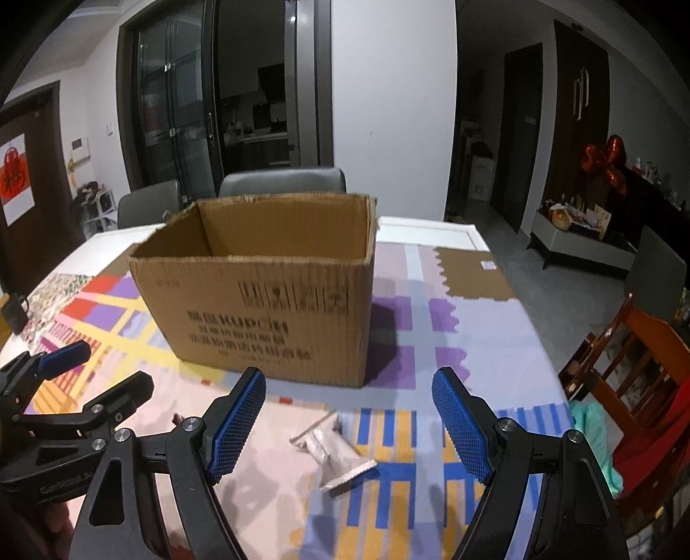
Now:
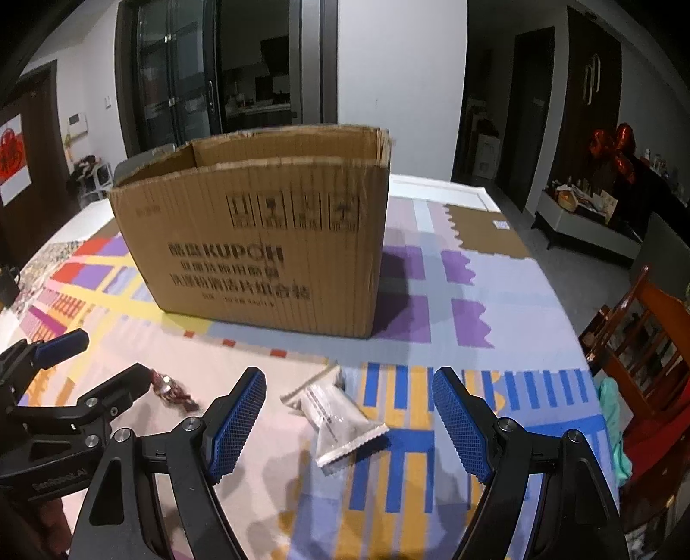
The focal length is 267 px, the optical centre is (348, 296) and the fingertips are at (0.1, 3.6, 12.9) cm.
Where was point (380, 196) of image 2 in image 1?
[365, 287]
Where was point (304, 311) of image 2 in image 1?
[306, 368]
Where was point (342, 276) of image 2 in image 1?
[336, 344]
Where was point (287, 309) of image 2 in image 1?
[292, 366]
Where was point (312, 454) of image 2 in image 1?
[315, 483]
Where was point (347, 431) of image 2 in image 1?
[343, 465]
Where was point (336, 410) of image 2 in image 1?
[334, 449]
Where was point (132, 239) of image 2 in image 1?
[152, 302]
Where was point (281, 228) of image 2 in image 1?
[285, 309]
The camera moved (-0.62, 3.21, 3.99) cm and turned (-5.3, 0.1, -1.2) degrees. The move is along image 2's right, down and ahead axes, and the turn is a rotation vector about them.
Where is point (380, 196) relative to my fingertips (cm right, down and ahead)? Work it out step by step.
Same point in image 1: (365, 287)
Lens distortion: too large to triangulate
Depth by eye ~ 13.8 cm
Right of the camera ~ 1.7 cm
Down from the camera ~ -5.5 cm
From the fingertips = (right, down, depth) - fingertips = (1.7, -5.5, 13.8) - (0.1, 3.6, 12.9) = (1.6, -9.1, 0.9) cm
Would closing now pinch that exact spot? no
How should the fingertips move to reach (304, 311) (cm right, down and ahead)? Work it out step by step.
Same point in image 1: (306, 368)
Lens distortion: too large to triangulate
Depth by eye ~ 20.8 cm
Right of the camera = (x - centre x) * depth / focal length = (304 - 348) * 20.8 / 267 = -3.4 cm
Down from the camera = (y - centre y) * depth / focal length = (311 - 296) * 20.8 / 267 = 1.2 cm
From the fingertips = (right, down, depth) - fingertips = (-3.4, 1.2, 20.8) - (0.1, 3.6, 12.9) = (-3.5, -2.4, 7.9) cm
Would closing now pinch that exact spot? no
